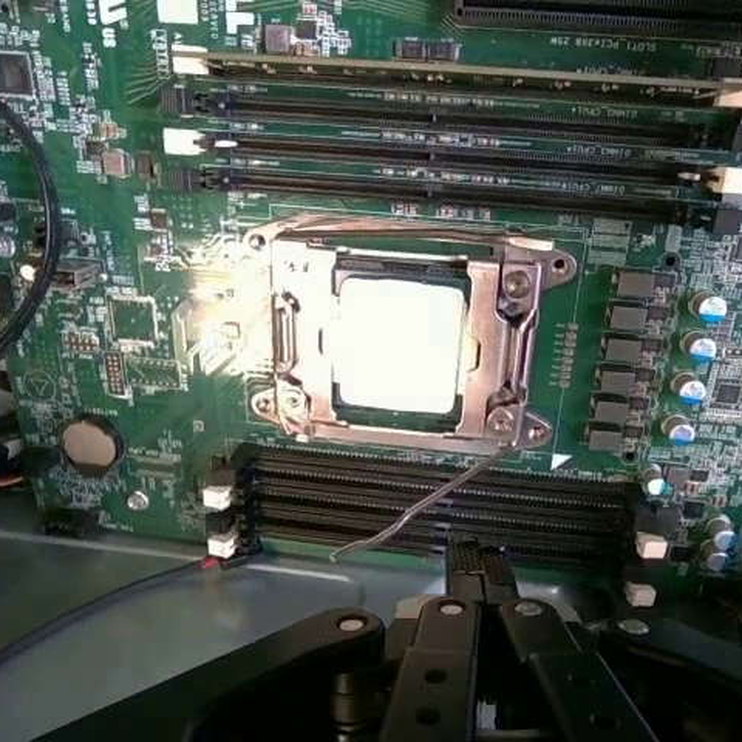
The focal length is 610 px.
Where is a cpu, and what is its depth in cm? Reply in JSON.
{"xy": [402, 343], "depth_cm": 19.0}
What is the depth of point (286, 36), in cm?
16.7
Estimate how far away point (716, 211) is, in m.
0.156
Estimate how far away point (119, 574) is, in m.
0.220
